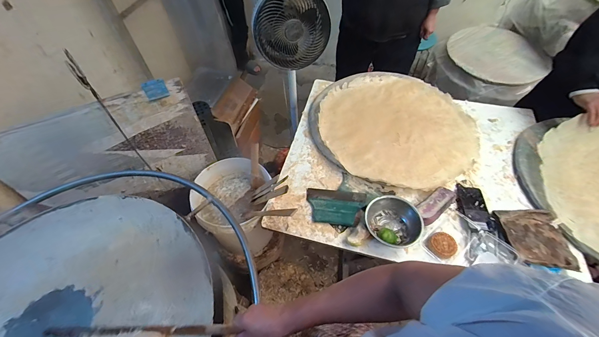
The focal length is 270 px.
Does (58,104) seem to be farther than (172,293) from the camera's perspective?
Yes

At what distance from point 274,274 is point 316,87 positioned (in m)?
0.872

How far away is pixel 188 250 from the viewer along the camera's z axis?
0.617 metres

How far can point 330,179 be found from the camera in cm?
94.8

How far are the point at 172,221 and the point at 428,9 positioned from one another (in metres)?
1.431

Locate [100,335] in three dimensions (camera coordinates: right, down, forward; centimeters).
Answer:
(-38.1, 31.9, 50.8)

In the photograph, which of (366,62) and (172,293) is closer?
(172,293)

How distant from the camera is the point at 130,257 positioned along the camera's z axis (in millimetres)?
611

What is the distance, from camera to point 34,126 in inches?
29.66

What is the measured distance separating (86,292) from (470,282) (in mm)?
709

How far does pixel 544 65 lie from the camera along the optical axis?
158.5 centimetres

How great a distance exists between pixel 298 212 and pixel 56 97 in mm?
951

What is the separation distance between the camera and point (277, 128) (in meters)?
2.102

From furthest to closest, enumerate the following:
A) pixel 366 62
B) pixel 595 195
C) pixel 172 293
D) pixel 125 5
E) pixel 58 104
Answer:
pixel 366 62 > pixel 125 5 > pixel 58 104 > pixel 595 195 > pixel 172 293

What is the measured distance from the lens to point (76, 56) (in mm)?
1017

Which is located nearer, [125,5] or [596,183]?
[596,183]

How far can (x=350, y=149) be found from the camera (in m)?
0.984

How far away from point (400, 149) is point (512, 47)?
4.495 ft

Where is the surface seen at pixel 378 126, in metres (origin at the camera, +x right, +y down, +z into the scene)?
(0.312, -0.165, 1.047)

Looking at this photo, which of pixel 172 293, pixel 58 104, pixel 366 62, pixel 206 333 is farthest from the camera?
pixel 366 62

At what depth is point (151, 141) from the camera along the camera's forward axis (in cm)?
95.1

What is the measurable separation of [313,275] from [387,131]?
32.59 inches

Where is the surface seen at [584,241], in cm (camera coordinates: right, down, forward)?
(81.5, 20.7, 75.7)
